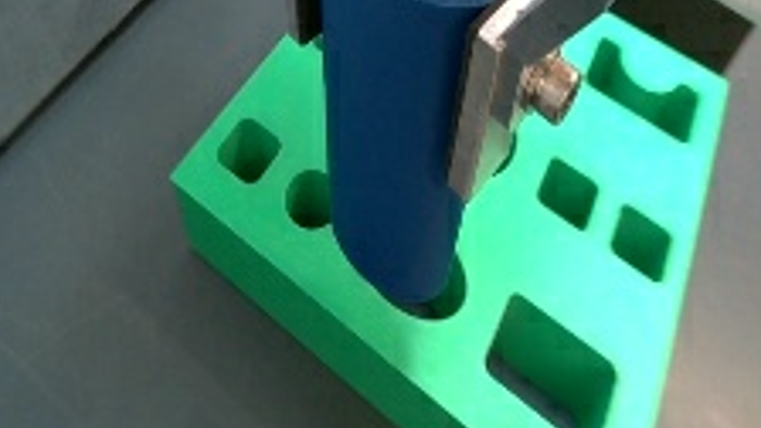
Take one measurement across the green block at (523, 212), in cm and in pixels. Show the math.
True span ~ 24.3 cm
Opposite edges: (367, 396), (665, 48)
Apparent span = sqrt((665 - 367)**2 + (396 - 48)**2) = 458 px
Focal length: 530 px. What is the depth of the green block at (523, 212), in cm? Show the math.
Distance from the camera = focal length * true span / apparent span = 530 * 24.3 / 458 = 28.1 cm
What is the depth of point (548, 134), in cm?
29.1
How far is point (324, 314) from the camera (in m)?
0.24
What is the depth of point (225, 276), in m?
0.29
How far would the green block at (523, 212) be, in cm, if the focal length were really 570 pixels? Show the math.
Distance from the camera = focal length * true span / apparent span = 570 * 24.3 / 458 = 30.2 cm
